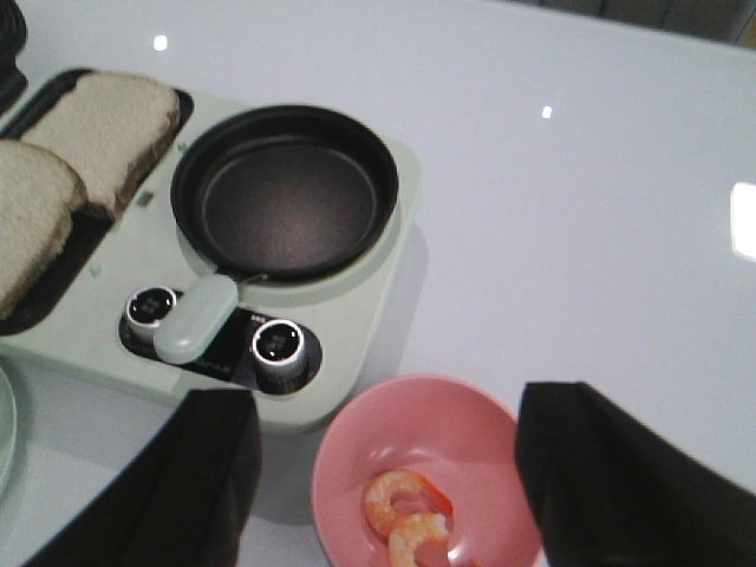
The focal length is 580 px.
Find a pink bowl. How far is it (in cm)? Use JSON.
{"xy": [434, 425], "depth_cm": 37.2}
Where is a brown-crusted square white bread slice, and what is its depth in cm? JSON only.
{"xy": [111, 126], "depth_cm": 45.9}
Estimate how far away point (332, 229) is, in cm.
42.9
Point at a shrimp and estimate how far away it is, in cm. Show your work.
Position in the image: (397, 489)
Opposite edges: (365, 512), (437, 489)
Span in the image = sqrt((437 - 365)^2 + (512 - 489)^2) = 76 px
Actual span: about 4.7 cm
Distance from the camera = focal length * actual span / span in the image = 580 * 4.7 / 76 = 35.9 cm
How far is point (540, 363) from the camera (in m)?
0.434
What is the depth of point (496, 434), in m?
0.357
